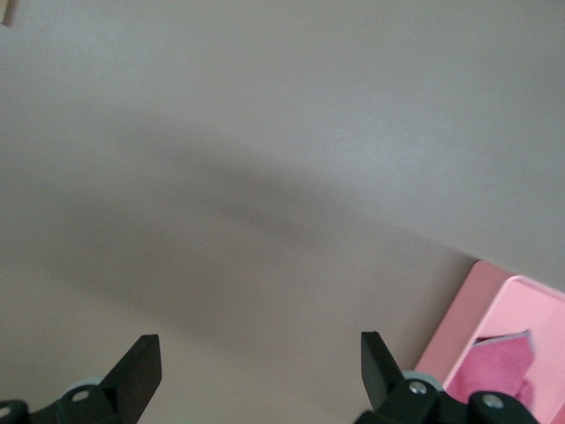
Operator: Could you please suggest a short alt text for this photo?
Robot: Robot gripper near a pink container
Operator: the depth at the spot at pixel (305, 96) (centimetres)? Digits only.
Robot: 49.8
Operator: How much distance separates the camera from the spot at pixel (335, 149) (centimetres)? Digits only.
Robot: 50.5
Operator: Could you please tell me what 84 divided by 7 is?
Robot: 12
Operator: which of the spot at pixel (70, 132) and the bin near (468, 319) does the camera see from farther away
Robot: spot at pixel (70, 132)
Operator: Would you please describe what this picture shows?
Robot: Two black gripper fingers are seen over a plain greyish surface with soft shadows, with a pink container holding a pink cloth-like item in the lower right corner.
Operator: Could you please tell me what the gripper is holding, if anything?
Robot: Nothing between its fingers
